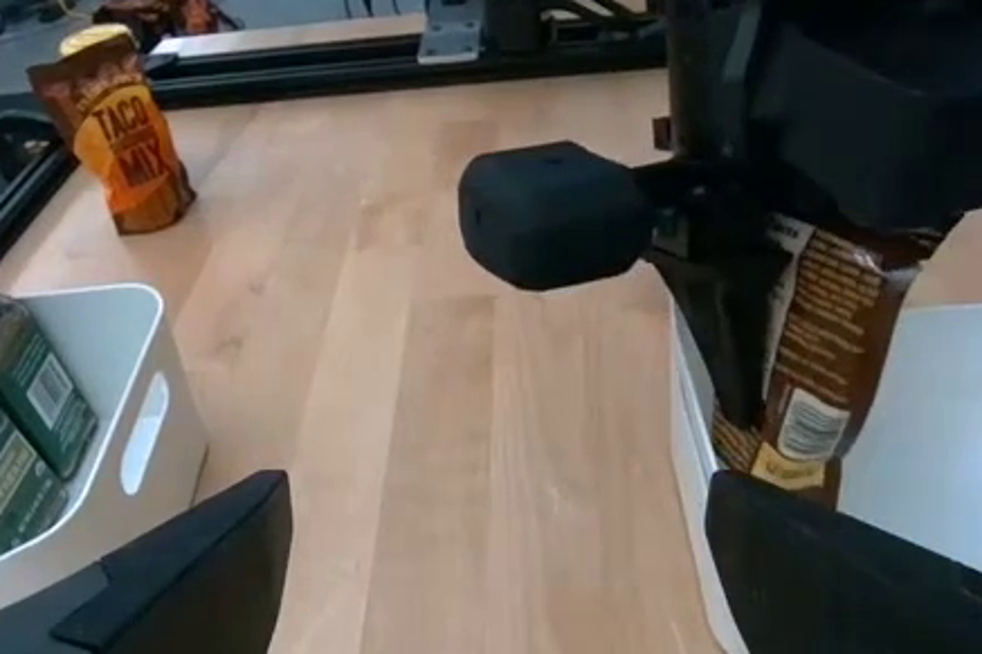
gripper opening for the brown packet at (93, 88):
59 millimeters
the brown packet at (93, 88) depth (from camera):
449 millimeters
